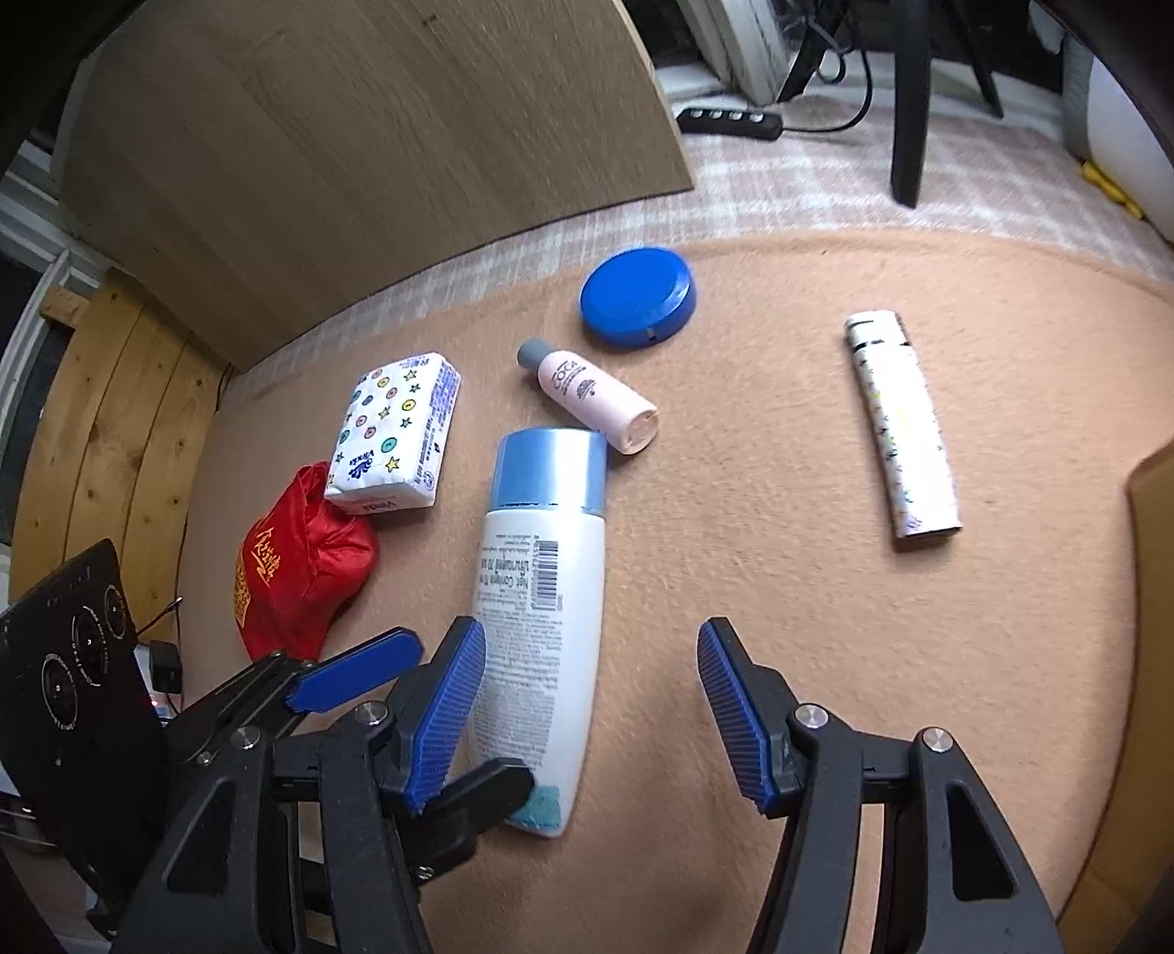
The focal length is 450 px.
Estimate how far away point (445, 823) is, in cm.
8.5
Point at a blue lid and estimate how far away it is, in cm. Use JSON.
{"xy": [637, 299], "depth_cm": 17.2}
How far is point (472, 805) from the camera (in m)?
0.09
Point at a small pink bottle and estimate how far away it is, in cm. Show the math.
Position in the image: (585, 389)
Opposite edges: (571, 413), (602, 371)
Size in the image = sqrt((602 - 571)^2 + (413 - 371)^2) = 52 px
Actual size ≈ 2.0 cm
Distance = focal length * actual size / size in the image = 450 * 2.0 / 52 = 17.3 cm
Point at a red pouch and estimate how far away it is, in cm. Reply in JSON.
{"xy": [307, 555], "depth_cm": 18.3}
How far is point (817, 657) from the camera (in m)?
0.12
